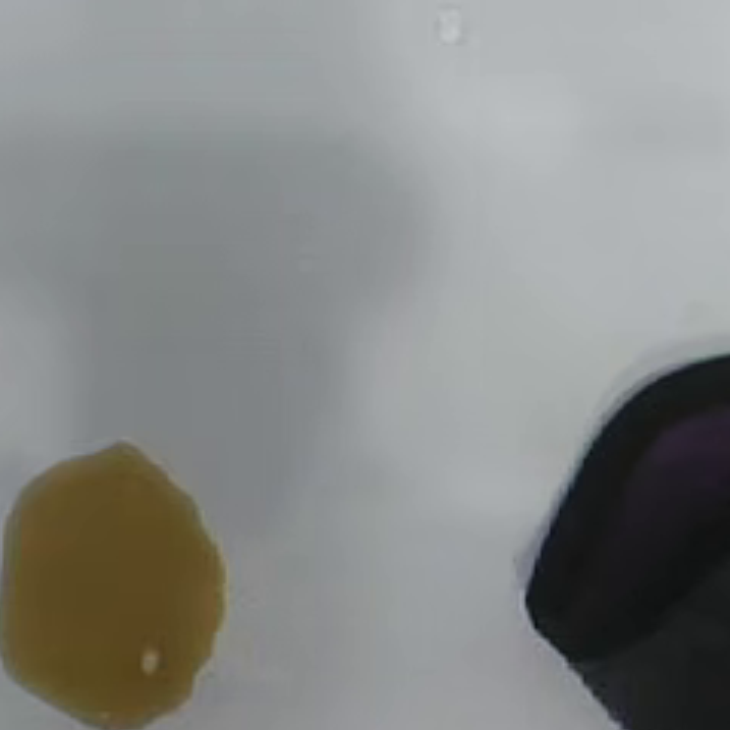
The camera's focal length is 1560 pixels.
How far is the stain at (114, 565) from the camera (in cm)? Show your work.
Physical size ≈ 5.4 cm
Opposite edges: (100, 727), (126, 444)
Size in the image = √((126 − 100)² + (727 − 444)²) = 284 px
Distance from the camera = focal length × physical size ÷ size in the image = 1560 × 5.4 ÷ 284 = 29.7 cm
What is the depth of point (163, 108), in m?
0.309
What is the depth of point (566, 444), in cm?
28.1
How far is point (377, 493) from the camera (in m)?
0.291
